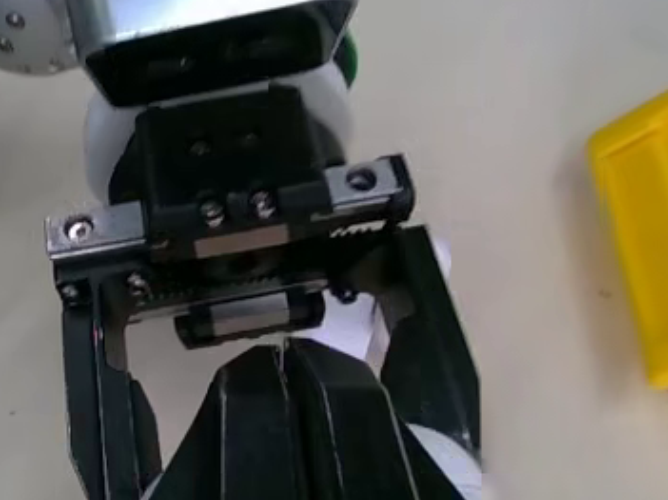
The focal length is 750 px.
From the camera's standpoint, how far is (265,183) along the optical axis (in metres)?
0.14

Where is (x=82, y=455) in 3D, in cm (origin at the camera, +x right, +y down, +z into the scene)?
(-4.4, 3.6, 12.5)

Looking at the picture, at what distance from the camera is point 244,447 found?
68mm

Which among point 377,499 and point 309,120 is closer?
point 377,499

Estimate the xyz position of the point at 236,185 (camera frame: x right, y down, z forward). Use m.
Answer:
(-0.019, -0.012, 0.143)

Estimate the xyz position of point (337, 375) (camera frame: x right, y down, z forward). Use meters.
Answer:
(0.000, 0.013, 0.078)

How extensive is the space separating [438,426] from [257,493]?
72mm

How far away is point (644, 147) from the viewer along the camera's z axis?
32.4cm

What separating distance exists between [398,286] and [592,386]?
0.17 meters

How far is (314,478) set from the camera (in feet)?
0.22

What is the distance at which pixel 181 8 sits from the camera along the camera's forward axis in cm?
11.0

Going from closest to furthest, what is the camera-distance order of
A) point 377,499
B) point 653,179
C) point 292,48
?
point 377,499 < point 292,48 < point 653,179

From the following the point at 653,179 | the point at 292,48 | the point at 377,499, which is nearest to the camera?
the point at 377,499

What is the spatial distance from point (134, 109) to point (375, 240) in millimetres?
57

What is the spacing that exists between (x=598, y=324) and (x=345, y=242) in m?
0.19

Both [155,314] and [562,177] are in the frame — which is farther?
[562,177]

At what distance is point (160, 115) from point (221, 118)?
0.039 ft

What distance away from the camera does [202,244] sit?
141 mm

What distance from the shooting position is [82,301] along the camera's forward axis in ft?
0.48

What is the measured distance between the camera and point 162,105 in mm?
149

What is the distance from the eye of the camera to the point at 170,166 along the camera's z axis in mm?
143
